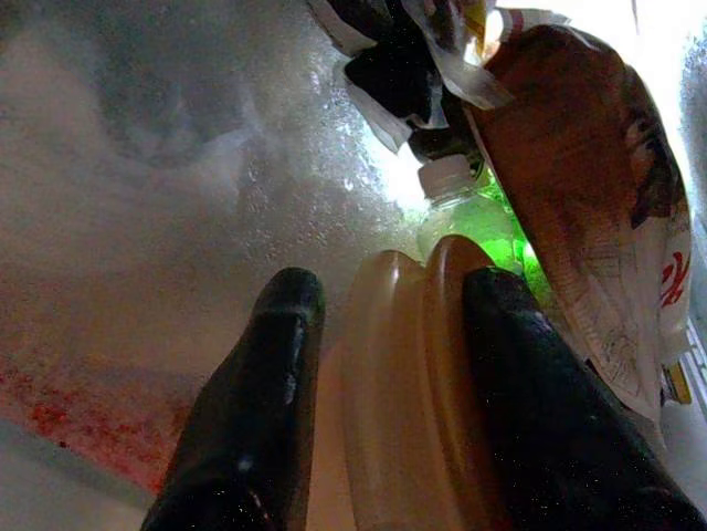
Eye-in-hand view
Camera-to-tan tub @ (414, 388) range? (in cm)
Depth: 7.7 centimeters.
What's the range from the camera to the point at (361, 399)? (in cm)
8.1 centimeters, roughly.
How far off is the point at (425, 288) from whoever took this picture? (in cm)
I'd say 9.1 centimeters.
